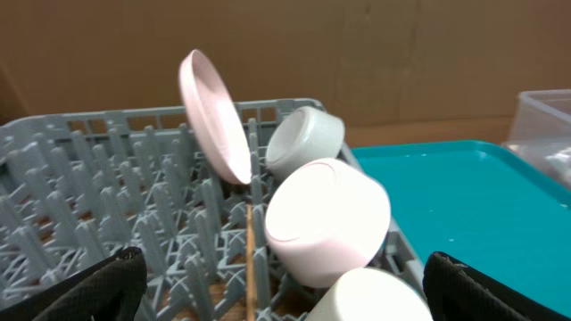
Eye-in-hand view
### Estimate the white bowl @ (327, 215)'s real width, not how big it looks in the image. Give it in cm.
About 10.2 cm.

